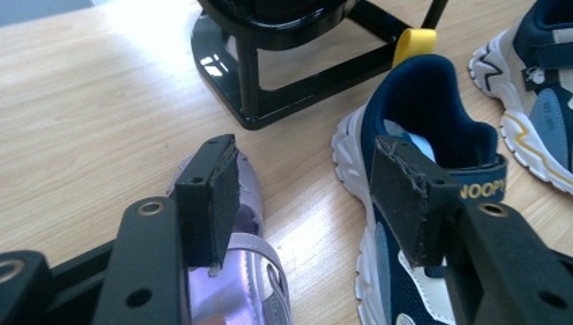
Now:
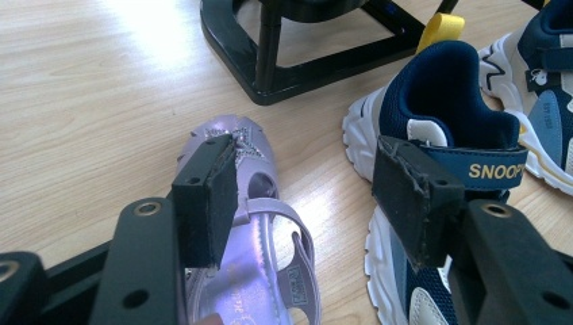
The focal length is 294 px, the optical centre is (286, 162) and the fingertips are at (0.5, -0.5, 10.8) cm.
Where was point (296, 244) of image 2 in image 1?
[272, 281]
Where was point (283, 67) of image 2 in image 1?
[272, 89]
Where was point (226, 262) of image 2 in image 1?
[213, 293]
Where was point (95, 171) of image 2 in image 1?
[93, 209]
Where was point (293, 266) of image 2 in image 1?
[275, 297]
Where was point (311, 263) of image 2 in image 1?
[286, 299]
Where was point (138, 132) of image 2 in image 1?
[133, 167]
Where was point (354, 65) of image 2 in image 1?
[344, 80]
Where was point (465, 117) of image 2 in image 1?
[448, 129]
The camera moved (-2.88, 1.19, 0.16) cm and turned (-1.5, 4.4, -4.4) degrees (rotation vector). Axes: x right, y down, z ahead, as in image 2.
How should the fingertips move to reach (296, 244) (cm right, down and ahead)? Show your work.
Same point in image 1: (272, 281)
Lens distortion: small
Corrected for the turn = (272, 281) rotated by (1.5, -4.4, 4.4) degrees = (241, 271)
Disparity in x = 241 - 296 = -55 px
Pixels from centre = 241 - 286 = -45 px
Depth = (focal length × move right - pixels from centre × move ahead) / disparity = (294 × (-2.88) - (-45) × 0.16) / (-55) = (-846.72 - (-7.2)) / (-55) = -839.52 / (-55) = 15.3 cm
Right of the camera = (x - centre x) × depth / focal length = (296 - 286) × 15.3 / 294 = 0.5 cm
Down from the camera = (y - centre y) × depth / focal length = (244 - 162) × 15.3 / 294 = 4.3 cm
From the fingertips = (right, down, depth) - fingertips = (0.5, 4.3, 15.3) - (0.5, -0.5, 10.8) = (0.0, 4.8, 4.5) cm
Would the fingertips close on that exact spot? no
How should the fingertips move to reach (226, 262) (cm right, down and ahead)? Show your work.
Same point in image 1: (213, 293)
Lens distortion: small
Corrected for the turn = (213, 293) rotated by (1.5, -4.4, 4.4) degrees = (180, 280)
Disparity in x = 180 - 226 = -46 px
Pixels from centre = 180 - 286 = -106 px
Depth = (focal length × move right - pixels from centre × move ahead) / disparity = (294 × (-2.88) - (-106) × 0.16) / (-46) = (-846.72 - (-16.96)) / (-46) = -829.76 / (-46) = 18.0 cm
Right of the camera = (x - centre x) × depth / focal length = (226 - 286) × 18.0 / 294 = -3.7 cm
Down from the camera = (y - centre y) × depth / focal length = (262 - 162) × 18.0 / 294 = 6.1 cm
From the fingertips = (right, down, depth) - fingertips = (-3.7, 6.1, 18.0) - (0.5, -0.5, 10.8) = (-4.2, 6.6, 7.2) cm
Would the fingertips close on that exact spot? no
